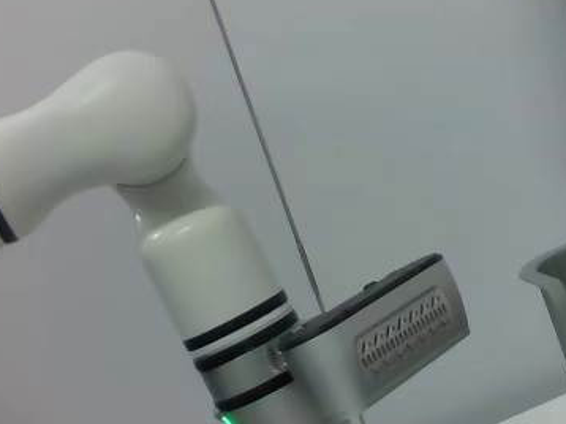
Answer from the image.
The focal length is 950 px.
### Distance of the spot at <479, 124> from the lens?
85.1 centimeters

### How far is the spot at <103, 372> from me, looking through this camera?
81.4 centimeters

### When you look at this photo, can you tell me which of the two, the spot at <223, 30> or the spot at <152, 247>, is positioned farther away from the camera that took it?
the spot at <223, 30>

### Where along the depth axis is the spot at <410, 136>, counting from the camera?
84.3 centimeters

